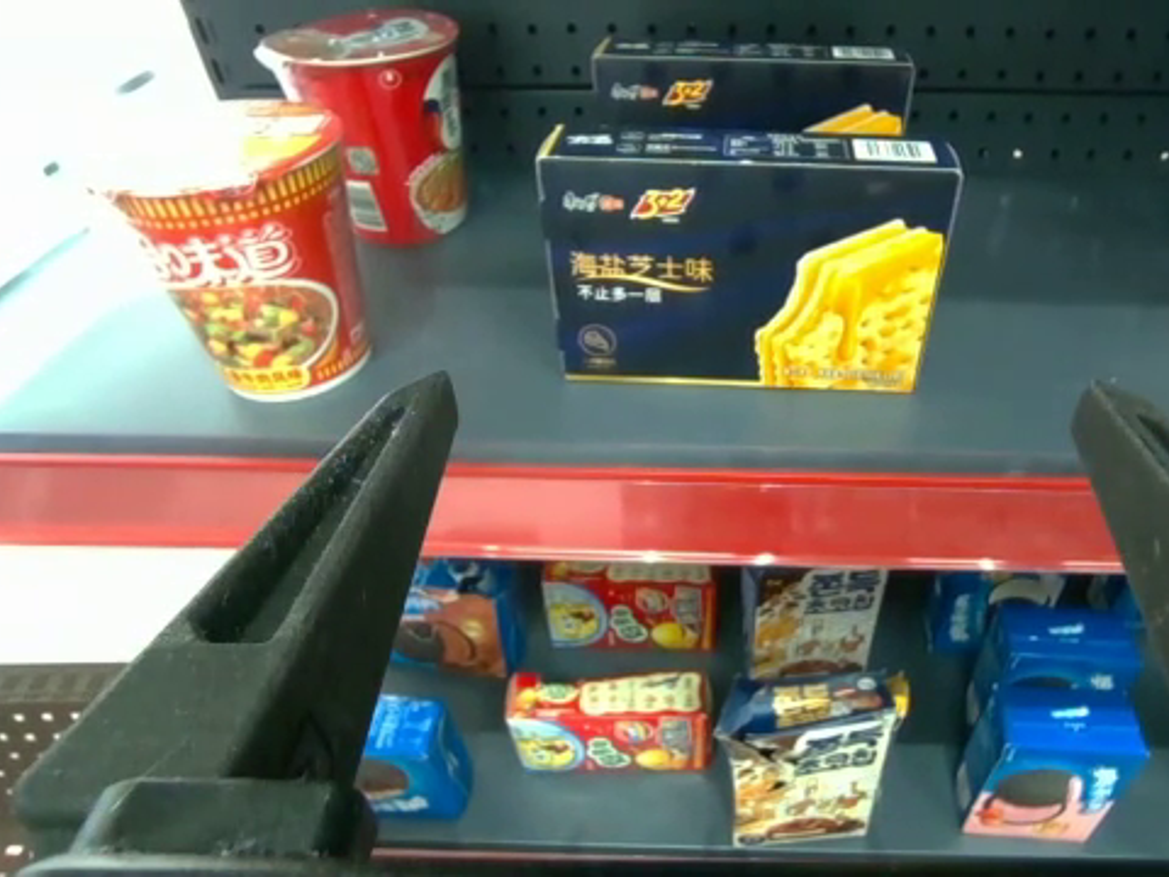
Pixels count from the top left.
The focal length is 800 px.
How wide is the navy cracker box @ (746, 242) from the gripper's point of view?
A: 6 cm
B: 10 cm
B
What length does the navy cracker box @ (746, 242) have?
A: 22 cm
B: 15 cm
C: 31 cm
D: 44 cm
B
what depth is the red cup @ (364, 62) at
A: 19 cm
B: 37 cm
B
